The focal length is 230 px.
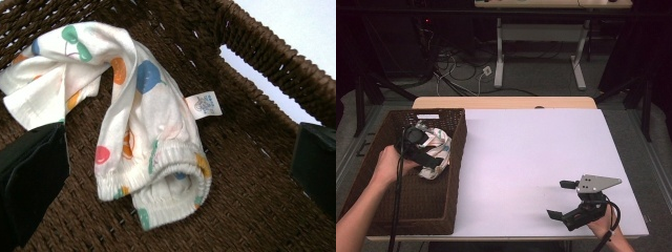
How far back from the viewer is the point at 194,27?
0.14 metres

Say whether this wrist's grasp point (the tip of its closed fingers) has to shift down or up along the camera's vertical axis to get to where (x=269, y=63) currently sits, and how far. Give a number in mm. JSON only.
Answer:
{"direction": "up", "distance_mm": 31}

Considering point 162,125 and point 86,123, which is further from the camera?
point 86,123

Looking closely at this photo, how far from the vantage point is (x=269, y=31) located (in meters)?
0.10

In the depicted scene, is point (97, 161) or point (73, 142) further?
point (73, 142)

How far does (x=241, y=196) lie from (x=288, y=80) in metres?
0.12

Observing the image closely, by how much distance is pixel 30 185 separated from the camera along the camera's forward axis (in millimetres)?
65

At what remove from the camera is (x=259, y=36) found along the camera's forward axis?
0.327 feet

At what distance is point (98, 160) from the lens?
168 mm

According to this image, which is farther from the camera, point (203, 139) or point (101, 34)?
point (203, 139)

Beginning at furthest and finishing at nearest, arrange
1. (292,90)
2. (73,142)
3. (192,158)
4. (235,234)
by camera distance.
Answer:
(73,142) → (235,234) → (192,158) → (292,90)

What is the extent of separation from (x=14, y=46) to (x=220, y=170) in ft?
0.72

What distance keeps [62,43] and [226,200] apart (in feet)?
0.61

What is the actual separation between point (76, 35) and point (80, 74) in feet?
0.13

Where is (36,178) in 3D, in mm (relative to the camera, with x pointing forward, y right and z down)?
(68, -40, 16)

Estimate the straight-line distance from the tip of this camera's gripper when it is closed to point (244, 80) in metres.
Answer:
0.06

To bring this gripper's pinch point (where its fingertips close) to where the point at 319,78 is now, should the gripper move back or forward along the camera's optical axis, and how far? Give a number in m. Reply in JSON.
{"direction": "back", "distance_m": 0.018}

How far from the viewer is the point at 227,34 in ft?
0.38

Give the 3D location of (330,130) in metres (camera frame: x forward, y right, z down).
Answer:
(0.082, 0.058, 0.002)

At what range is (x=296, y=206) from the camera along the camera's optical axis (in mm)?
191

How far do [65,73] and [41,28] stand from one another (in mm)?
55

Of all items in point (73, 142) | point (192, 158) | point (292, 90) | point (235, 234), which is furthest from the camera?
point (73, 142)

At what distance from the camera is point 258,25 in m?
0.10

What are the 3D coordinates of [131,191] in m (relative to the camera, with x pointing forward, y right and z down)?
(0.181, -0.029, 0.052)

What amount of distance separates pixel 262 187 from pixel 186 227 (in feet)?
0.24

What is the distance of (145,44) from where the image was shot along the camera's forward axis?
0.751 ft

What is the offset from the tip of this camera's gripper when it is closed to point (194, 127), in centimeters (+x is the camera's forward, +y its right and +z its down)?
(7.1, 1.4, -0.1)
